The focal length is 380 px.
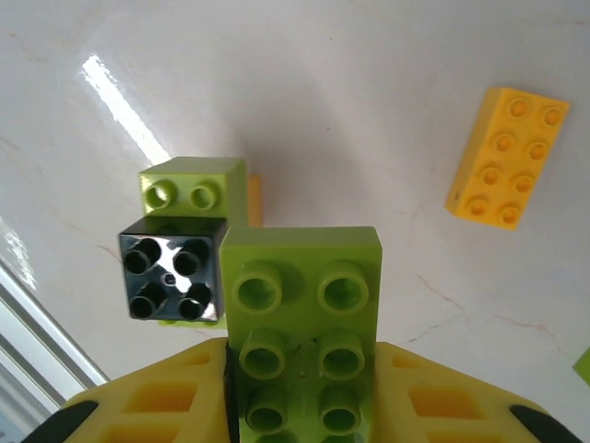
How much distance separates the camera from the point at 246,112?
20.1 cm

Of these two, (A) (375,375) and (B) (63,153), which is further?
(B) (63,153)

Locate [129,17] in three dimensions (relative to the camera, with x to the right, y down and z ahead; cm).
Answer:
(-8.3, -10.2, 19.1)

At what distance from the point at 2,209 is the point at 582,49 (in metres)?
0.327

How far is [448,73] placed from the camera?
0.187m

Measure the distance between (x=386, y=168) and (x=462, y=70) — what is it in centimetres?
6.0

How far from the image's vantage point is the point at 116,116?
0.679 feet

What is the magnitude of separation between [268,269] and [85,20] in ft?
0.626

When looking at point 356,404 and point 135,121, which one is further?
point 135,121

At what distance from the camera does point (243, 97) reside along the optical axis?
0.199 metres

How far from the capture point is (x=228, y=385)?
0.228ft

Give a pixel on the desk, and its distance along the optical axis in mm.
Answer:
[376,87], 192 mm

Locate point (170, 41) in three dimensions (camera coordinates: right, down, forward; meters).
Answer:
(-0.063, -0.091, 0.193)

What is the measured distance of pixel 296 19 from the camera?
18.5 centimetres

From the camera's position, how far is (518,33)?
18.0 centimetres

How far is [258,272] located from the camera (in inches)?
2.92

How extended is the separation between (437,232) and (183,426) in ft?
0.608

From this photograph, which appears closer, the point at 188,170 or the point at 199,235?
the point at 199,235
